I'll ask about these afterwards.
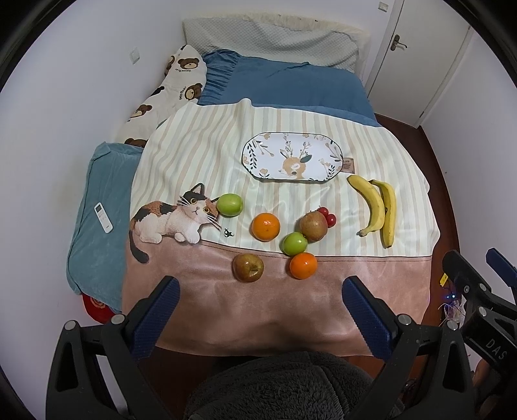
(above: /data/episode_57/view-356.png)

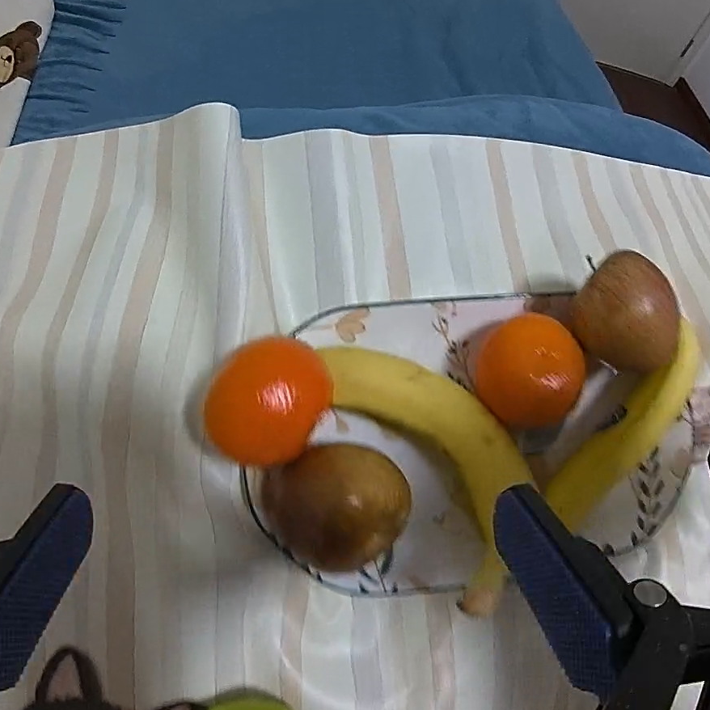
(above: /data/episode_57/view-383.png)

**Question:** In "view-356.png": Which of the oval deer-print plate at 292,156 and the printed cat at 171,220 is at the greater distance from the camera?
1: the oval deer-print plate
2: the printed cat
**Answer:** 1: the oval deer-print plate

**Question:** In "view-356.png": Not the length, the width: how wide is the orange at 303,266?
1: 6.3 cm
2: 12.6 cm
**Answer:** 1: 6.3 cm

